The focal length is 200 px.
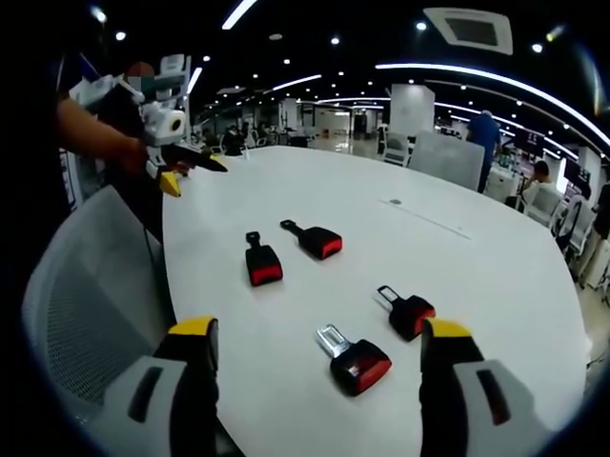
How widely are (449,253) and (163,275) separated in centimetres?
57.4

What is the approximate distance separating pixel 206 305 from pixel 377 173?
87.4 cm

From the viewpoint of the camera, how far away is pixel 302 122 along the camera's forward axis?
18.834 ft

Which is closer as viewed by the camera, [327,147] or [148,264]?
[148,264]

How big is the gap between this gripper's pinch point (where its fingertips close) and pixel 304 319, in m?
0.119

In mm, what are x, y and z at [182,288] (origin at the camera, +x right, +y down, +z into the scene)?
(-206, 88, 265)

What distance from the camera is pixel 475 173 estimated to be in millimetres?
791

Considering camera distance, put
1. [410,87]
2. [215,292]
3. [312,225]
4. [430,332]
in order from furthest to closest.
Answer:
1. [410,87]
2. [312,225]
3. [215,292]
4. [430,332]

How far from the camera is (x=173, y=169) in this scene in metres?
0.325

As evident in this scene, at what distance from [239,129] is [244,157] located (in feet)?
17.040

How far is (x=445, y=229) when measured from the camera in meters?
0.432

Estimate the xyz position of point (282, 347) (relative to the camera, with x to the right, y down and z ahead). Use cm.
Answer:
(-3.3, 12.8, 20.0)

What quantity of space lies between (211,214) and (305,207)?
0.257 metres

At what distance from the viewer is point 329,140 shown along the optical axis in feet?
18.927

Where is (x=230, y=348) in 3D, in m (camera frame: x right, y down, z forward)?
(-0.094, 0.133, 0.191)

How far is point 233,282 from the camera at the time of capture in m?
0.288

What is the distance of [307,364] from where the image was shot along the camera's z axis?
18.3 cm

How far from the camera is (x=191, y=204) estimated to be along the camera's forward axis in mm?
569

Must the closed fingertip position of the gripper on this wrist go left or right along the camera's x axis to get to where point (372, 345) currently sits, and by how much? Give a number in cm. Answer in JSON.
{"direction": "right", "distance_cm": 5.7}

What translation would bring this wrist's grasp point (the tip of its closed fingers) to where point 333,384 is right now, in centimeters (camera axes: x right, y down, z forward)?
(1.7, 9.0, 3.6)

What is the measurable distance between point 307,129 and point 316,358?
6.275 m

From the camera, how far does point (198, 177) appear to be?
874 millimetres

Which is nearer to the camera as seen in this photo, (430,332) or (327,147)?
(430,332)

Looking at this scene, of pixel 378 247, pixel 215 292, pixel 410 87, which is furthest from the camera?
pixel 410 87

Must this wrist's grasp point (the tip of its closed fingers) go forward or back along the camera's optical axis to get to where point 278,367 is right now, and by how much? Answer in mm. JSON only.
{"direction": "forward", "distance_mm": 51}

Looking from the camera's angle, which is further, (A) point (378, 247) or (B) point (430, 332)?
(A) point (378, 247)

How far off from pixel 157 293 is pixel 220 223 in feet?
0.782
